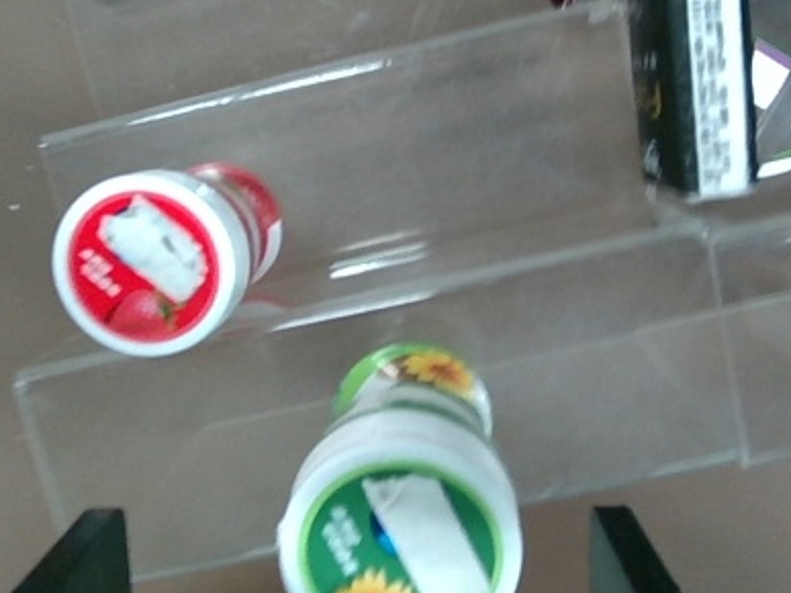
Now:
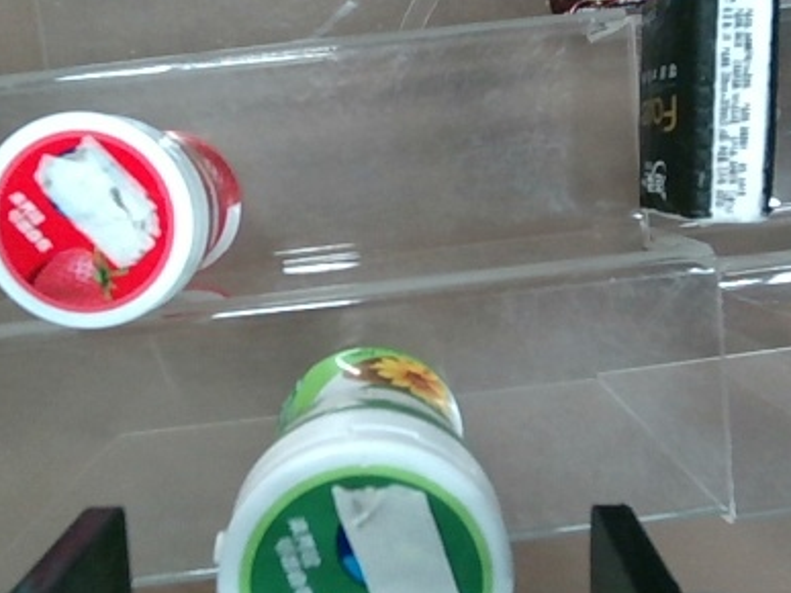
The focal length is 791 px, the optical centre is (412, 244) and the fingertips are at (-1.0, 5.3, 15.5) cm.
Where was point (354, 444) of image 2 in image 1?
[376, 445]
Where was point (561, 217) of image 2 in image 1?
[573, 197]
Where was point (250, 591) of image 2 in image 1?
[307, 567]
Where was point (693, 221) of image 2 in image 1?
[685, 200]
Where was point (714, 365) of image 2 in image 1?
[717, 325]
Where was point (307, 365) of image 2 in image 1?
[352, 361]
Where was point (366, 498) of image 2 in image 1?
[390, 487]
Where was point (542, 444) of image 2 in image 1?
[564, 413]
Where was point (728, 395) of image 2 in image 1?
[732, 353]
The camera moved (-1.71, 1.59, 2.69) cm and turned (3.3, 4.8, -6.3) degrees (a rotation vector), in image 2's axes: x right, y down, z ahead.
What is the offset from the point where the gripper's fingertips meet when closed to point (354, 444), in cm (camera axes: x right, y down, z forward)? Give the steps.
Match in image 1: (376, 445)
Lens distortion: small
Corrected for the turn = (376, 445) rotated by (-3.3, -4.8, 6.3) degrees = (283, 487)
Parallax in x = 283 - 354 = -71 px
Pixels from centre = 283 - 412 = -129 px
Depth = (focal length * move right - pixels from centre * move ahead) / parallax = (791 * (-1.71) - (-129) * 2.69) / (-71) = (-1352.61 - (-347.01)) / (-71) = -1005.6 / (-71) = 14.2 cm
Right of the camera = (x - centre x) * depth / focal length = (354 - 412) * 14.2 / 791 = -1.0 cm
Down from the camera = (y - centre y) * depth / focal length = (444 - 244) * 14.2 / 791 = 3.6 cm
Offset = (right, down, depth) - fingertips = (-1.0, 3.6, 14.2) - (-1.0, 5.3, 15.5) = (0.0, -1.7, -1.3) cm
If I closed now, would that point be between the fingertips? no
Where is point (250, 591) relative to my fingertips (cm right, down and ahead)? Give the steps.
Match in image 1: (307, 567)
Lens distortion: small
Corrected for the turn = (307, 567) rotated by (-3.3, -4.8, 6.3) degrees = (196, 610)
Parallax in x = 196 - 250 = -54 px
Pixels from centre = 196 - 412 = -216 px
Depth = (focal length * move right - pixels from centre * move ahead) / parallax = (791 * (-1.71) - (-216) * 2.69) / (-54) = (-1352.61 - (-581.04)) / (-54) = -771.57 / (-54) = 14.3 cm
Right of the camera = (x - centre x) * depth / focal length = (250 - 412) * 14.3 / 791 = -2.9 cm
Down from the camera = (y - centre y) * depth / focal length = (591 - 244) * 14.3 / 791 = 6.3 cm
Offset = (right, down, depth) - fingertips = (-2.9, 6.3, 14.3) - (-1.0, 5.3, 15.5) = (-1.9, 1.0, -1.2) cm
If I closed now, would that point be between the fingertips? yes
